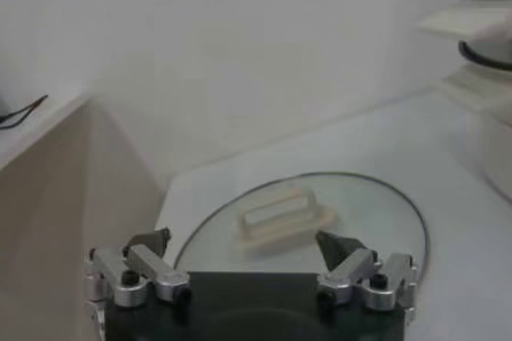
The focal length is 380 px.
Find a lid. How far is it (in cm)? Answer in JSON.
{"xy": [254, 237], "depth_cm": 39.9}
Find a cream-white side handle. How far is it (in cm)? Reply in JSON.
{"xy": [498, 21], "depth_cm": 25.0}
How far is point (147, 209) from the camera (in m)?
0.746
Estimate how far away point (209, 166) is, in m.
0.683
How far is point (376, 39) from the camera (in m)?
0.592
